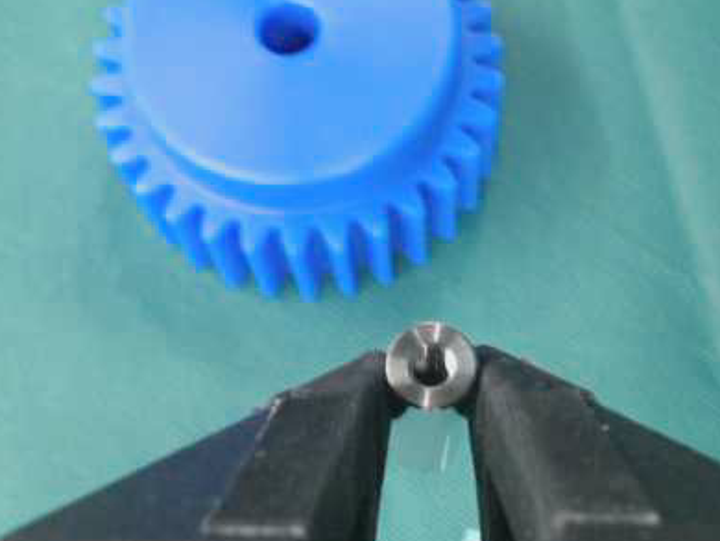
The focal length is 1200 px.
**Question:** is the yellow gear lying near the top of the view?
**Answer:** there's a gear near the top, but it's blue, not yellow.

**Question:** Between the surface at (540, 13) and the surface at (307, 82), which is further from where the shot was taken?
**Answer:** The surface at (540, 13)

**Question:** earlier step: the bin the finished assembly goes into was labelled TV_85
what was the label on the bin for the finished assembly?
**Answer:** the bin was labelled TV_85.

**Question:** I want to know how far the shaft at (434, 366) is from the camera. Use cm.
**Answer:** 16 cm

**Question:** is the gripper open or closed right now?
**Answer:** closed on a metal part

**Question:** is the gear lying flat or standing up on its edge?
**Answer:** the gear is lying flat on the green surface.

